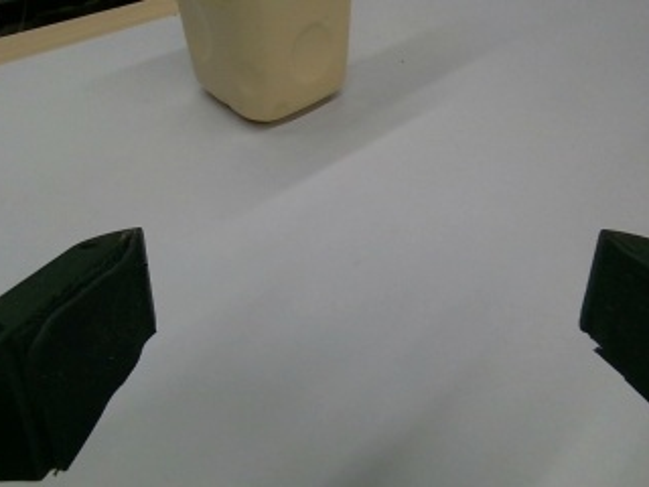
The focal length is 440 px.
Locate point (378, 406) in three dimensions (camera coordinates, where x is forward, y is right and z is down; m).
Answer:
(0.162, 0.020, 0.060)

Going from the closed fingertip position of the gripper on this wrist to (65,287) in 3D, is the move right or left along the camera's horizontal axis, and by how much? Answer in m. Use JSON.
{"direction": "left", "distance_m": 0.053}

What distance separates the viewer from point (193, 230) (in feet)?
0.71

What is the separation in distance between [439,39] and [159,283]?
0.30m

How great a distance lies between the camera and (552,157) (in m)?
0.26

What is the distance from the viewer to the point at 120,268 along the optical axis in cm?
8.2

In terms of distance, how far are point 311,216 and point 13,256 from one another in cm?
13.9

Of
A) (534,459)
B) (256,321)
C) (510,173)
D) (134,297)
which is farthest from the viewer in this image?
(510,173)

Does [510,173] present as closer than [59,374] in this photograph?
No

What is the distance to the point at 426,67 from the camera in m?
0.33

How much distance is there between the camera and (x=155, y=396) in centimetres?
16.3

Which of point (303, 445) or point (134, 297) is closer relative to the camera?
point (134, 297)

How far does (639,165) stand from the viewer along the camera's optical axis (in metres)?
0.26

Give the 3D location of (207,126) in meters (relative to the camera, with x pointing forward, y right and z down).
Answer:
(0.274, -0.072, -0.072)

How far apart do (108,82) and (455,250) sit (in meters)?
0.26

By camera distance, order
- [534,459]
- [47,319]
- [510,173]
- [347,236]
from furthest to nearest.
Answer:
[510,173] → [347,236] → [534,459] → [47,319]

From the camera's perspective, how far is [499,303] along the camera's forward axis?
0.19 meters

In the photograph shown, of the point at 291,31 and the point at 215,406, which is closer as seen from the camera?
the point at 215,406

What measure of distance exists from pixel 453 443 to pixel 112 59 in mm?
338

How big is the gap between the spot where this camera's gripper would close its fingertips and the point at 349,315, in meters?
0.08

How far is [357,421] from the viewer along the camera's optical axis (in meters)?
0.16

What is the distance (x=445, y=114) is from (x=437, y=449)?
8.33 inches

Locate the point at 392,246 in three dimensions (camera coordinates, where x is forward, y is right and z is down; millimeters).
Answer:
(213, 33, 1)

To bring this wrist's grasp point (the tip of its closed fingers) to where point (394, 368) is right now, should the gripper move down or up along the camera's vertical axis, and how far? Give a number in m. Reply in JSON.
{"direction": "down", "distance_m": 0.041}

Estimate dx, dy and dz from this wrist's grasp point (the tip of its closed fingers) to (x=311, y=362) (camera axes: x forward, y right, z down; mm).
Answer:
(60, -18, 39)

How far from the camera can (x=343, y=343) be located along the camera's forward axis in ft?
0.59
